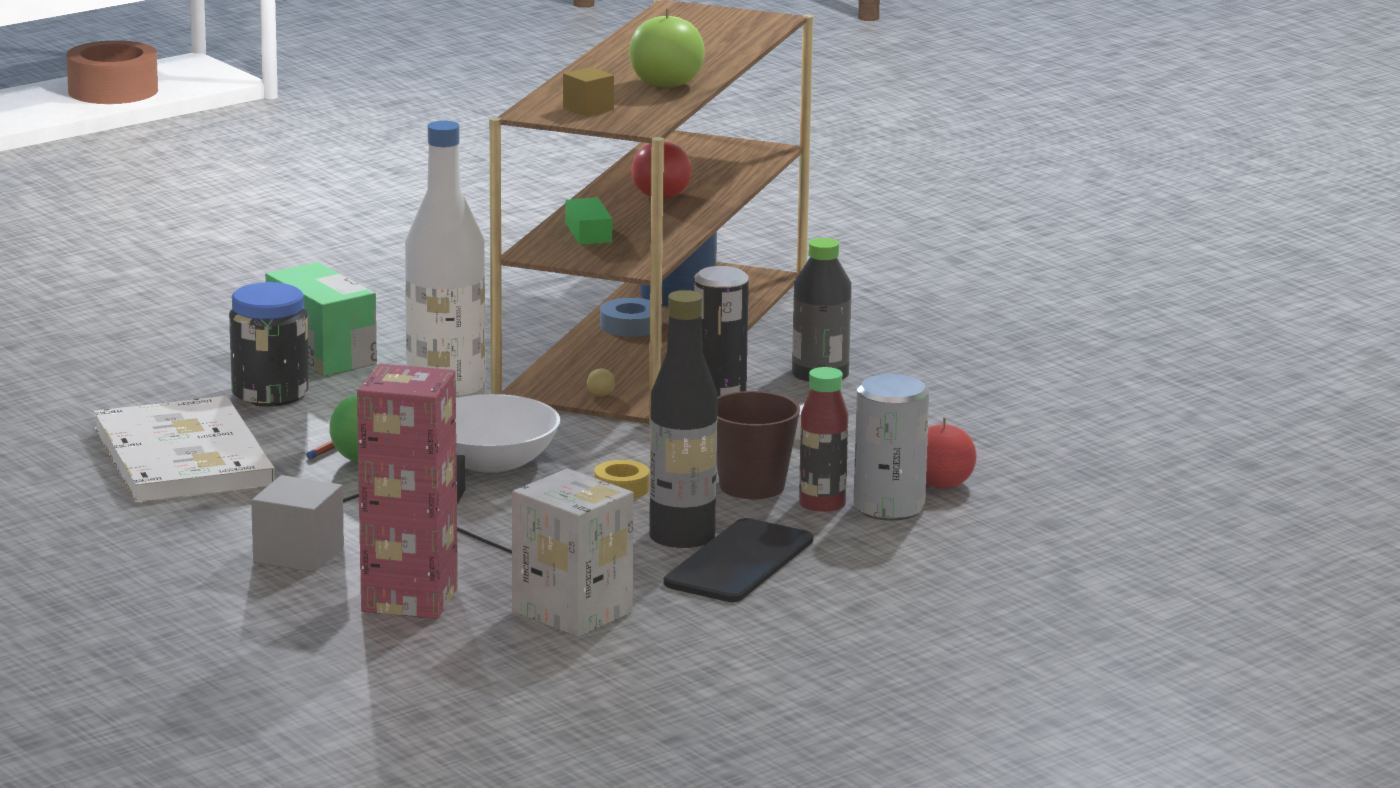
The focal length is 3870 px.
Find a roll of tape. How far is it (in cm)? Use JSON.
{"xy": [625, 475], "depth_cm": 362.9}
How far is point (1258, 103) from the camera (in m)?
4.78
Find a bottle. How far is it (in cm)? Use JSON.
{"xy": [446, 272], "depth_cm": 367.4}
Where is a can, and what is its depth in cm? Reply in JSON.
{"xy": [724, 325], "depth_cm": 377.1}
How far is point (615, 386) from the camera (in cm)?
384.7
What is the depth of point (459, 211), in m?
3.67
